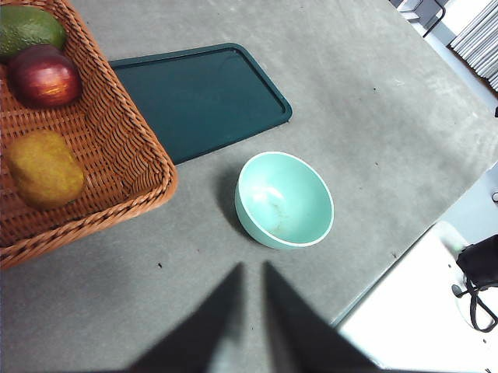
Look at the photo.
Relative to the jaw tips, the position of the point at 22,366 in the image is lower.
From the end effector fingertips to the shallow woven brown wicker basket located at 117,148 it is 29.0cm.
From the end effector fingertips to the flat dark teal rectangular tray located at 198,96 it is 40.4cm.
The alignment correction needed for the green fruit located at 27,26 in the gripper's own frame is 23.0cm left and 9.8cm up.
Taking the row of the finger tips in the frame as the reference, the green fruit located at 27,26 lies above it.
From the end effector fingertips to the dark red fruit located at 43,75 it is 32.2cm.
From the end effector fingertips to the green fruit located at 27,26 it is 37.8cm.
